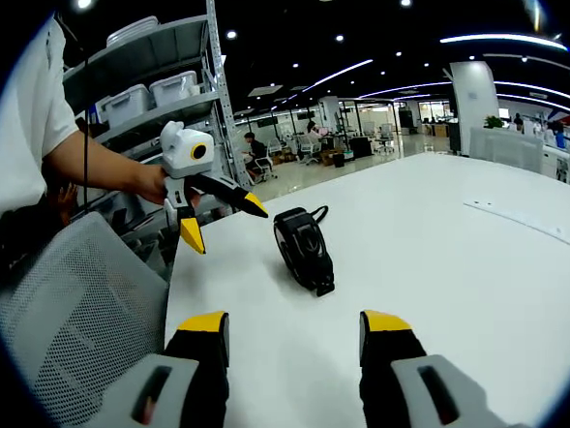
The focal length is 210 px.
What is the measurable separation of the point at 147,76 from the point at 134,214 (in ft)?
3.527

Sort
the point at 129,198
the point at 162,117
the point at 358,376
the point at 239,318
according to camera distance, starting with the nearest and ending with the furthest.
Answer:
the point at 358,376
the point at 239,318
the point at 162,117
the point at 129,198

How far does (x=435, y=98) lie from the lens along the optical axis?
4075mm

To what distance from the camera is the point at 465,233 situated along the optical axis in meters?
0.231

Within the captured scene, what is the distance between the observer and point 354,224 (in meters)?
0.362

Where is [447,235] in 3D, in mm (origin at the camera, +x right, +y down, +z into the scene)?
(254, 33, 246)

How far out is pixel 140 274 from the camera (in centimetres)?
26.4

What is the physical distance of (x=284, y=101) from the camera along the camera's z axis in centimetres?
517.9

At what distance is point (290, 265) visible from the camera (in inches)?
10.04

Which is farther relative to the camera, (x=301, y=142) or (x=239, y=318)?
(x=301, y=142)

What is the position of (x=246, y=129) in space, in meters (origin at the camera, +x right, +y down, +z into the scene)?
(-1.092, -2.349, 5.289)

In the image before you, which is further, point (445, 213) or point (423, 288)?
point (445, 213)

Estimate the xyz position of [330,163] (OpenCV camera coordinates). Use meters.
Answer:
(1.018, -1.151, 4.446)

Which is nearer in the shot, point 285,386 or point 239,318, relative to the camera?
point 285,386

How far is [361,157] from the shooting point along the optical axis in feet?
14.331

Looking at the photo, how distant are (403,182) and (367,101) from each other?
18.796 ft

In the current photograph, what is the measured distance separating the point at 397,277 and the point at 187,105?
1.045 meters

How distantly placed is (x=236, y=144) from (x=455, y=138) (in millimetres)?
5159

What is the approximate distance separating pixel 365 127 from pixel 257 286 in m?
5.598

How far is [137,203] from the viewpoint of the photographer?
1.098 m

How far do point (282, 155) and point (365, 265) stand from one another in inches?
213.07

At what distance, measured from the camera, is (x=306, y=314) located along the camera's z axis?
202 mm

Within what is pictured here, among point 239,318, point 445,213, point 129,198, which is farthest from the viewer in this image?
point 129,198
